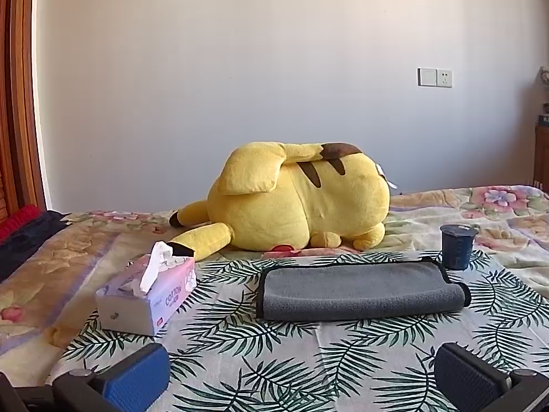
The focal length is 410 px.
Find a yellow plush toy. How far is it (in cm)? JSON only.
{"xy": [274, 194], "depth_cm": 78.9}
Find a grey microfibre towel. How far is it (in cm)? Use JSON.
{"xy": [367, 291], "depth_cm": 57.5}
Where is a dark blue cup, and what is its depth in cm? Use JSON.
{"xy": [456, 236], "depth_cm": 64.7}
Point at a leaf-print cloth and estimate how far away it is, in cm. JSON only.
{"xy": [256, 389], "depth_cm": 39.2}
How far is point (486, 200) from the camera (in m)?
1.091
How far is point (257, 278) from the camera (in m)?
0.652
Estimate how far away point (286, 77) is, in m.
1.658
